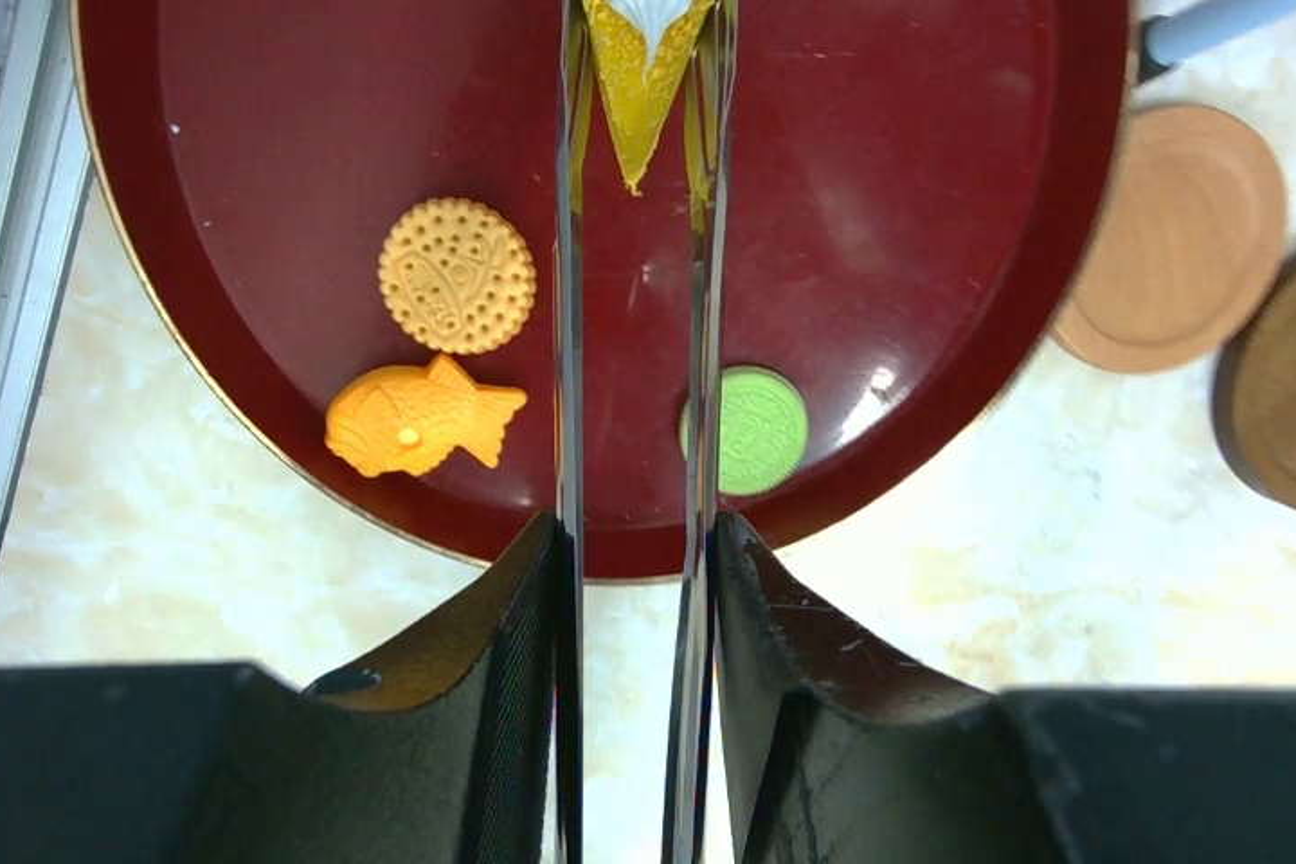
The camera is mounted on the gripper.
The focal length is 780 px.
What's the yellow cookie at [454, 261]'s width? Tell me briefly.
Somewhere near 4.8 centimetres.
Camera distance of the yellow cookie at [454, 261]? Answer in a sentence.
The depth is 24.0 centimetres.
